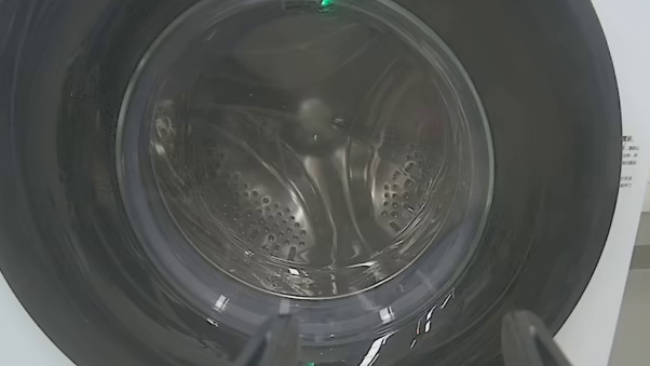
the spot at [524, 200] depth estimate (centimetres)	42.0
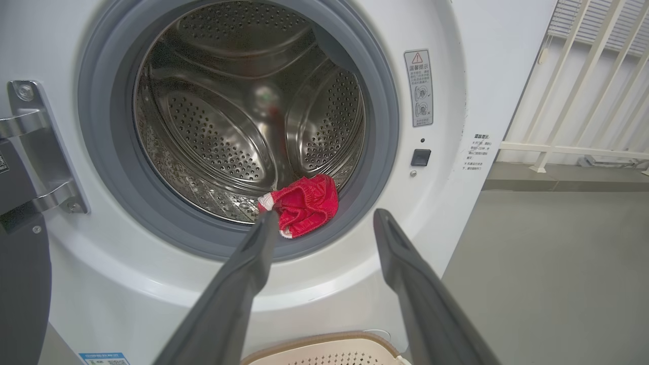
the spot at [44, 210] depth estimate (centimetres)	23.2
